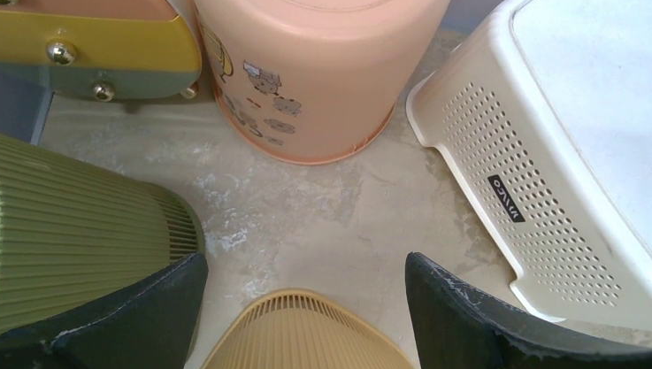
the surface at 263,205 depth from viewpoint: 470 millimeters
camera-to-surface at 249,363 distance: 204 millimeters
the surface at 344,41 range from camera: 250 millimeters
